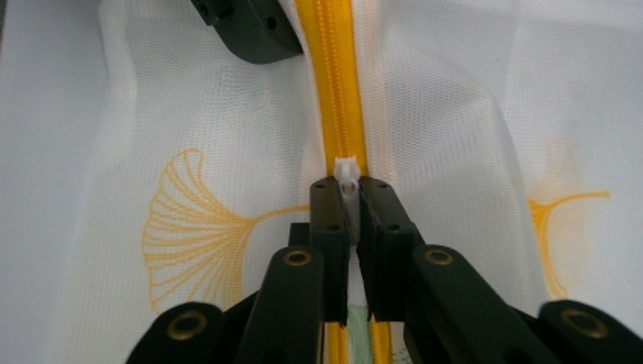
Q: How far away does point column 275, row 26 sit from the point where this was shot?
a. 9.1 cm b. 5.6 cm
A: a. 9.1 cm
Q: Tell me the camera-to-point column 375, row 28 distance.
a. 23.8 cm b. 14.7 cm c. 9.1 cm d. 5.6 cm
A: c. 9.1 cm
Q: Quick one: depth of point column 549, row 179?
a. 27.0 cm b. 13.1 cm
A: b. 13.1 cm
